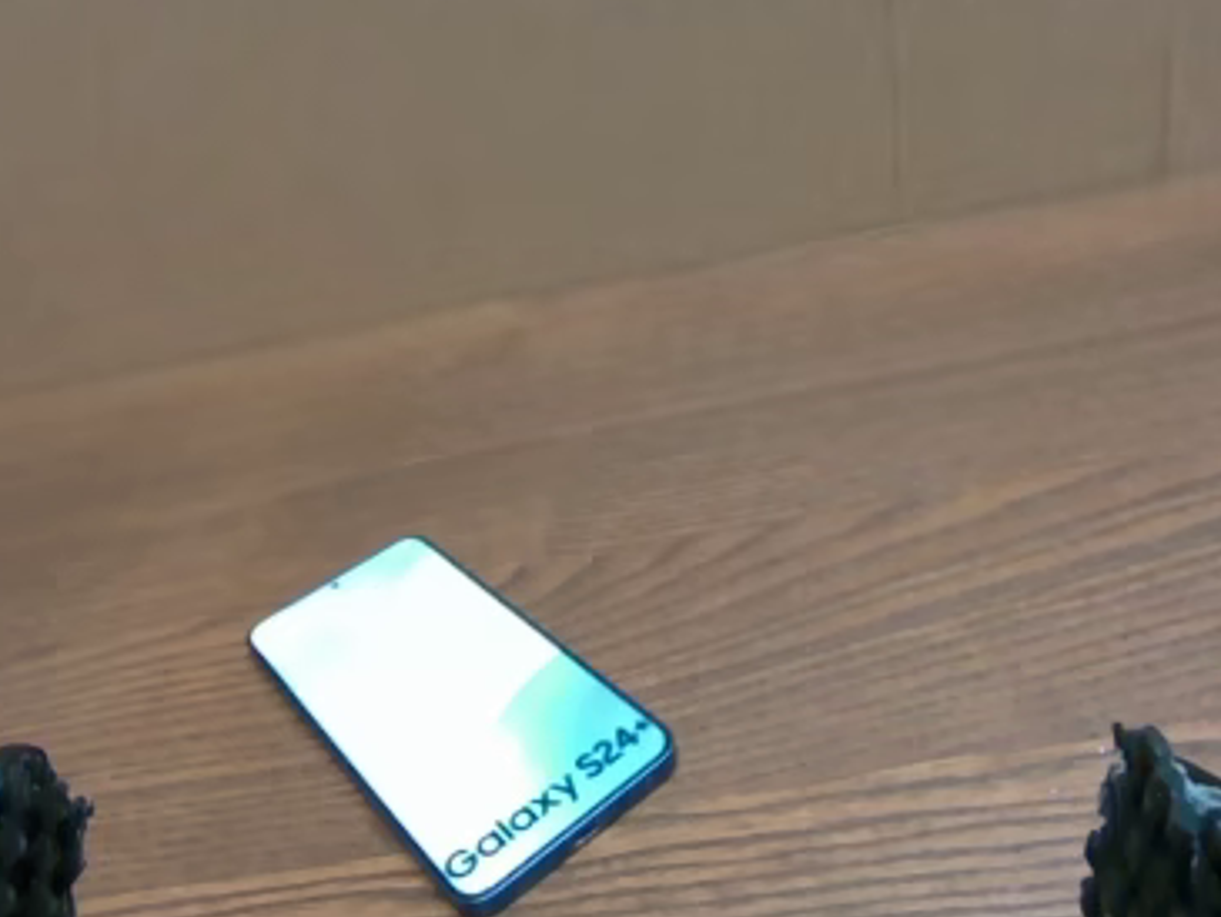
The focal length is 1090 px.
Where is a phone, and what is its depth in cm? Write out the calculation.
Location: (500, 747)
Edge pixels: (359, 783), (548, 632)
Size in pixels = √((548 − 359)² + (783 − 632)²) = 242 px
Real size ≈ 7.5 cm
Distance from the camera = focal length × real size / size in pixels = 1090 × 7.5 / 242 = 33.8 cm
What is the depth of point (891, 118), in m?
0.588
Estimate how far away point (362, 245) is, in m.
0.615
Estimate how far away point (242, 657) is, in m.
0.395
